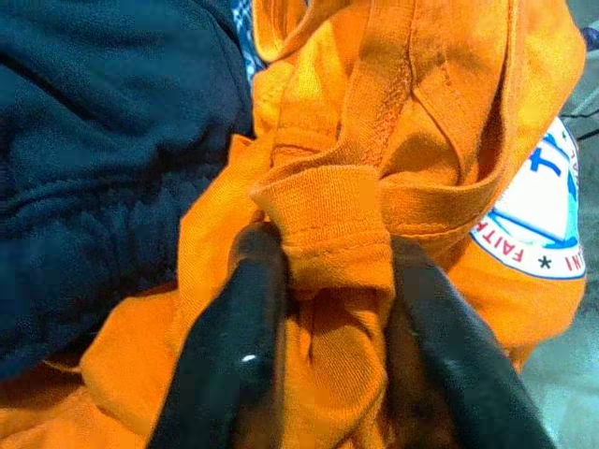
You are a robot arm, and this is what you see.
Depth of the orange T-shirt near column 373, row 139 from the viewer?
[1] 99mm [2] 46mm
[1]
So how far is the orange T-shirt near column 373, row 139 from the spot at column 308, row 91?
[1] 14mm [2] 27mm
[2]
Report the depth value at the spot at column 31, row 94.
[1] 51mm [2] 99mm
[2]
